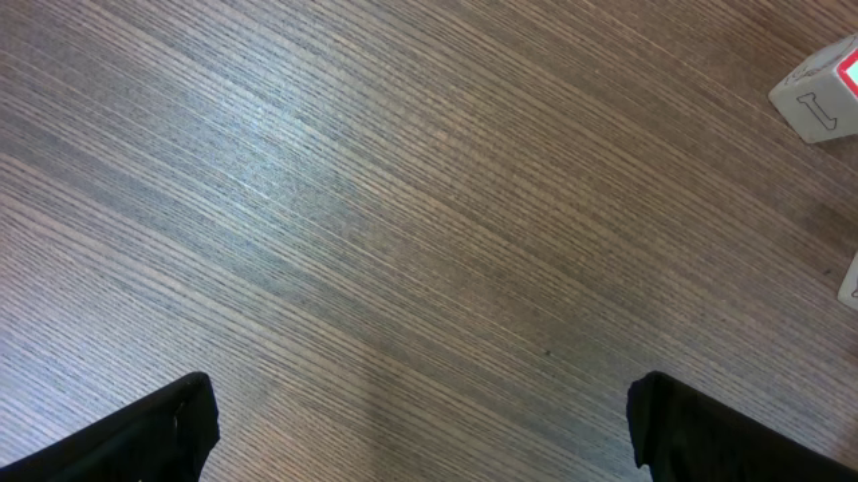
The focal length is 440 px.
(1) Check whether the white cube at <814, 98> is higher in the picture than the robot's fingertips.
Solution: yes
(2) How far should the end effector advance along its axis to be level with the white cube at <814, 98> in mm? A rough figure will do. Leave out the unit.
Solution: 114
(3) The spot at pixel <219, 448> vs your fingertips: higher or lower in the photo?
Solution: lower
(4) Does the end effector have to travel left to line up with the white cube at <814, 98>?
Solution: no
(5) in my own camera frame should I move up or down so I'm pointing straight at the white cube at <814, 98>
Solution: up
